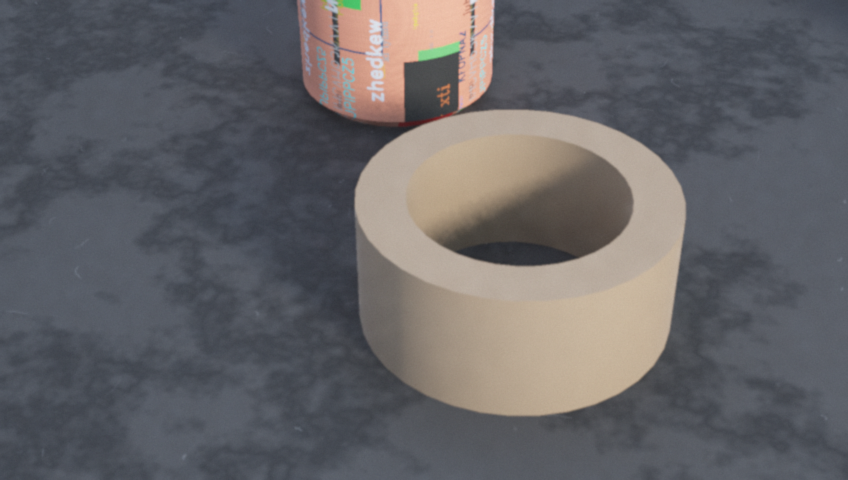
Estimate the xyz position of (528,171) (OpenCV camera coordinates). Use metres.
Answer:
(0.038, -0.025, 0.474)

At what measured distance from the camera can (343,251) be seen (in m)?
0.49

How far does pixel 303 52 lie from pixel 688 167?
0.17 meters

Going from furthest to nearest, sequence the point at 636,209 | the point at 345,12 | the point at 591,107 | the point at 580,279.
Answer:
the point at 591,107
the point at 345,12
the point at 636,209
the point at 580,279

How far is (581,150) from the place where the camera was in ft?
1.51

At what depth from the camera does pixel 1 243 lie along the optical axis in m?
0.49

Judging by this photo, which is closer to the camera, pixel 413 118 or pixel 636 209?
pixel 636 209

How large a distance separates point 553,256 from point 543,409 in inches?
3.30

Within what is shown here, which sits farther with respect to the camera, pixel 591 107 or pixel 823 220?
pixel 591 107

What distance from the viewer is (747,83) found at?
0.59 meters

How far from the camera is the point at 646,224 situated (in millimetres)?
422

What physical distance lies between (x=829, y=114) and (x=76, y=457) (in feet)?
1.14

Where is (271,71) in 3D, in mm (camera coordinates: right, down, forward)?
(-70, -77, 598)

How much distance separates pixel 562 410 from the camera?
1.380ft

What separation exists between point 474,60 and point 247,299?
0.15 metres

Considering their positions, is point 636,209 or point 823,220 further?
point 823,220

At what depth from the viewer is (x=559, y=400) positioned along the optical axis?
16.44 inches

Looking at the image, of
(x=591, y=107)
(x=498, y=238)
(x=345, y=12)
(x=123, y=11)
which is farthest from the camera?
(x=123, y=11)

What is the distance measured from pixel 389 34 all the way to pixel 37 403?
20.3 cm

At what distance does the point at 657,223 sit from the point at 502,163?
7.3 centimetres

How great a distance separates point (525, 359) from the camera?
0.41 m

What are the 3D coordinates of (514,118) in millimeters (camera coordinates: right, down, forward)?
(33, -44, 474)

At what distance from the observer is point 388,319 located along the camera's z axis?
1.390ft
